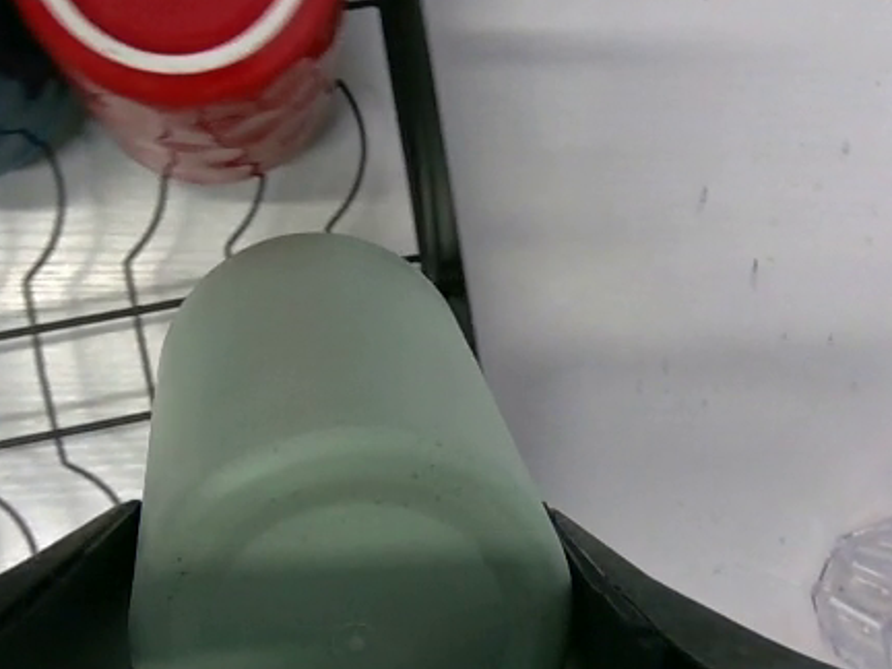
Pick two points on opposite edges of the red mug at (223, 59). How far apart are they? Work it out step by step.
Actual size ≈ 7.1 cm
Edge pixels: (56, 59), (331, 59)
Apparent size = 331 - 56 = 275 px
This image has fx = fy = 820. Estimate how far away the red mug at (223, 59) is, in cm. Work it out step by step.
Depth = focal length · actual size / apparent size = 820 · 7.1 / 275 = 21.2 cm
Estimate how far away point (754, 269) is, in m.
0.33
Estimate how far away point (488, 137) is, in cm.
31.1
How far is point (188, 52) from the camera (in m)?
0.19
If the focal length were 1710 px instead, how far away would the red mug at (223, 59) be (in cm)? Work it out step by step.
Depth = focal length · actual size / apparent size = 1710 · 7.1 / 275 = 44.1 cm
